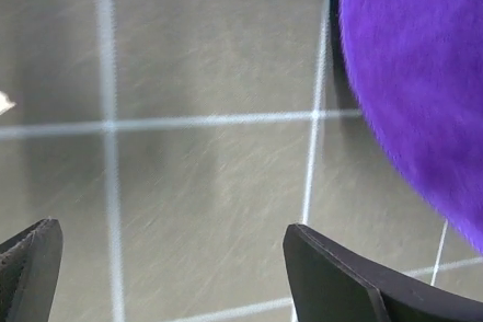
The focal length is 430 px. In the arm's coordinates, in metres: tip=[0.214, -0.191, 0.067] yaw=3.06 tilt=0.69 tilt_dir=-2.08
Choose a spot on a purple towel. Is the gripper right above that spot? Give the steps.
Purple towel: pixel (435, 8)
Going straight down, the gripper lands at: (134, 193)
Error right in the image ~ 0.139 m
Error up in the image ~ 0.084 m
Image right, in the arm's axes = (cos(yaw), sin(yaw)) = (cos(3.06), sin(3.06)) = (-0.997, 0.082)
Image up, in the arm's axes = (-sin(yaw), cos(yaw)) = (-0.082, -0.997)
Move = error right * image right + error up * image up = 0.139 * (-0.997, 0.082) + 0.084 * (-0.082, -0.997) = (-0.145, -0.072) m
New position = tip + move = (0.214, -0.191) + (-0.145, -0.072) = (0.069, -0.263) m
Distance to move = sqrt((-0.145)**2 + (-0.072)**2) = 0.162 m
Lined up (within 0.02 m)? 0.162 >= 0.02, so no
